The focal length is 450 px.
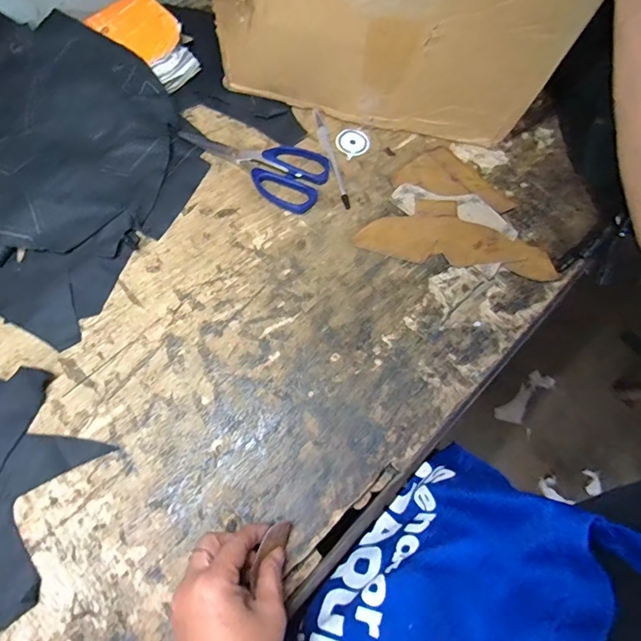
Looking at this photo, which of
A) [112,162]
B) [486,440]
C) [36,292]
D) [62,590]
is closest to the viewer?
[62,590]

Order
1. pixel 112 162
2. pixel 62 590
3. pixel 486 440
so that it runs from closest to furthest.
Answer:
pixel 62 590 < pixel 112 162 < pixel 486 440

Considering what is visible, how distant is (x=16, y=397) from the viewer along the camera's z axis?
0.385 metres

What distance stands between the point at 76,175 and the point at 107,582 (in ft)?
1.248

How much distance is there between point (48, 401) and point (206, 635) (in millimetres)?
238

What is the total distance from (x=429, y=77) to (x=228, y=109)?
0.239 m

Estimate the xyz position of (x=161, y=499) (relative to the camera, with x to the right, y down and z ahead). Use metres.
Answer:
(-0.131, 0.146, 0.371)

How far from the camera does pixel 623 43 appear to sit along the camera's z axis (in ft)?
0.936

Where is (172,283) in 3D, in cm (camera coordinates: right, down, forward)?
(-15.0, -3.8, 44.2)

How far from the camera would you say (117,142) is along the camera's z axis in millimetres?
469

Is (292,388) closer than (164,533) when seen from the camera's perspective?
No

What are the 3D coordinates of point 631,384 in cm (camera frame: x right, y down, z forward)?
(77.0, 15.4, 116.0)

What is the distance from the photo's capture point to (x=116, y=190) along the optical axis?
1.489 ft

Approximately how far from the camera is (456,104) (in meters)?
0.496

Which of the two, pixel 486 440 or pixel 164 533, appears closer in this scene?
pixel 164 533

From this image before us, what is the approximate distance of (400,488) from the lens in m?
0.407

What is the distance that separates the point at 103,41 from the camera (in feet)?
1.622

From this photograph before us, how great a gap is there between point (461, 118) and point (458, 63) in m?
0.078

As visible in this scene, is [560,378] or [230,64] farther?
[560,378]

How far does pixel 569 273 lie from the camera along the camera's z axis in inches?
19.23

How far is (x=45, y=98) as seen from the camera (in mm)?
473

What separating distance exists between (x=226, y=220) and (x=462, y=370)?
0.941ft

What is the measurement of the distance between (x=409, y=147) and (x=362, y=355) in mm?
268
